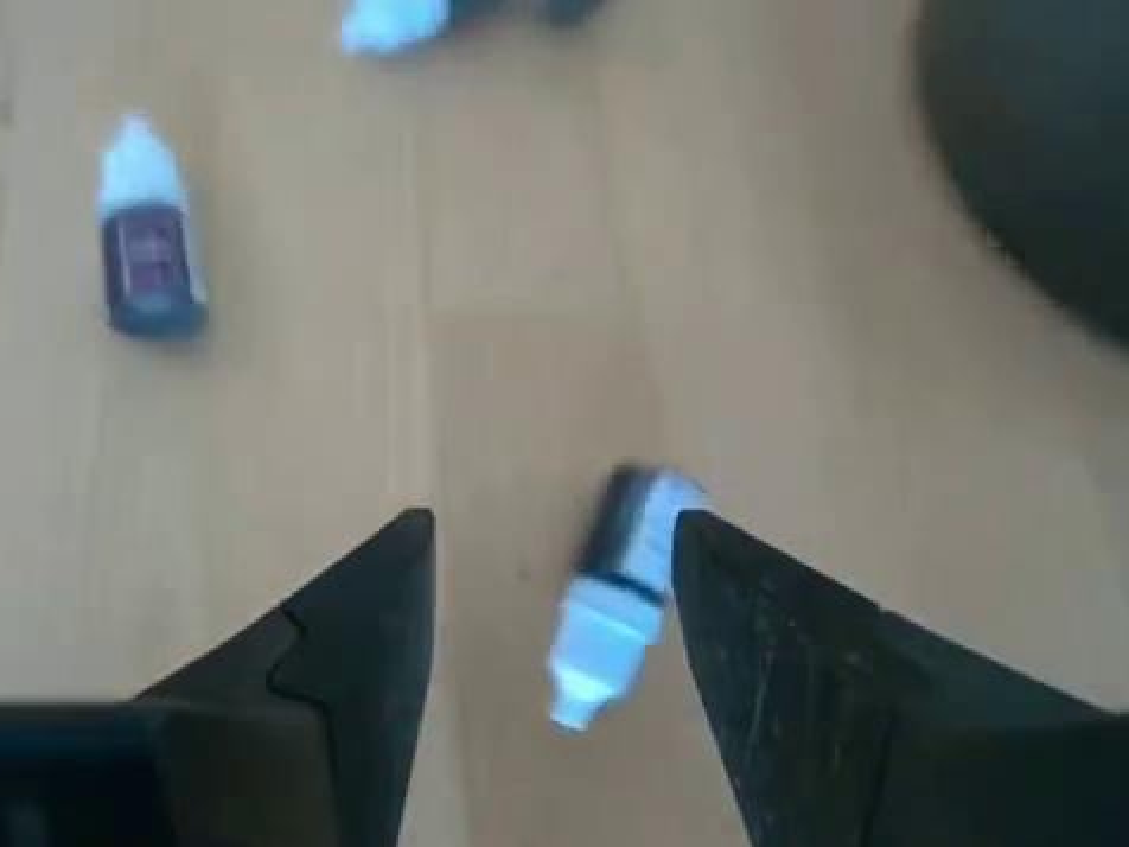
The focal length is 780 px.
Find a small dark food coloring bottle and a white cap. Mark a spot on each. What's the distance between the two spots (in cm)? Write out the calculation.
Small dark food coloring bottle: pixel (152, 276), depth ≈ 15.0 cm
White cap: pixel (143, 179), depth ≈ 15.7 cm
Offset in the image plane ≈ 2.2 cm
Depth offset = 15.7 − 15.0 = 0.7 cm
Straight-line distance = √(offset in the image plane² + depth offset²) = √(2.2² + 0.7²) = 2.3 cm
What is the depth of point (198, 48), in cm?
18.6
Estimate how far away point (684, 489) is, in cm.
15.1
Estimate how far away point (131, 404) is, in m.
0.160
